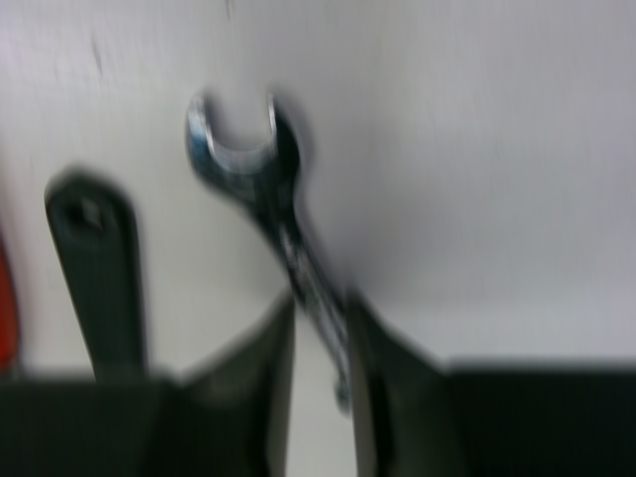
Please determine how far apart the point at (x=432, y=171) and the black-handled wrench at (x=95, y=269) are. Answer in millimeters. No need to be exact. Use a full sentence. The distance from the point at (x=432, y=171) to the black-handled wrench at (x=95, y=269) is 109 mm.
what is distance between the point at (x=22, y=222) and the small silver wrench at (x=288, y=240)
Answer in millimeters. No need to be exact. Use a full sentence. The actual distance between the point at (x=22, y=222) and the small silver wrench at (x=288, y=240) is close to 84 mm.
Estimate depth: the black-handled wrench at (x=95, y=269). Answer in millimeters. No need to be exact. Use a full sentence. The camera sees the black-handled wrench at (x=95, y=269) at a depth of 130 mm.
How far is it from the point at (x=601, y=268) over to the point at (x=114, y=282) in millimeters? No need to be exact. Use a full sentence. Between the point at (x=601, y=268) and the point at (x=114, y=282), the distance is 162 mm.
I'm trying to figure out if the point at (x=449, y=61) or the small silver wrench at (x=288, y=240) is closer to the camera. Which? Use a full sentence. Out of the point at (x=449, y=61) and the small silver wrench at (x=288, y=240), closest to the camera is the point at (x=449, y=61).
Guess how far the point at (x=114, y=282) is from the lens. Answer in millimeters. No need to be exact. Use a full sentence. In this image, the depth of the point at (x=114, y=282) is roughly 133 mm.
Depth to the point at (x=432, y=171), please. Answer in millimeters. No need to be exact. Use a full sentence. As far as I can tell, the point at (x=432, y=171) is 110 mm from the camera.
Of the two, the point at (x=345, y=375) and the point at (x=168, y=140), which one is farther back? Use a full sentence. Between the point at (x=345, y=375) and the point at (x=168, y=140), the greater distance from the camera belongs to the point at (x=345, y=375).
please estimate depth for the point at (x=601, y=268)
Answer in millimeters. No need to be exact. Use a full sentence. The depth of the point at (x=601, y=268) is 131 mm.
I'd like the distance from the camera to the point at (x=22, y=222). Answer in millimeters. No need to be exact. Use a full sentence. From the lens, the point at (x=22, y=222) is about 125 mm away.
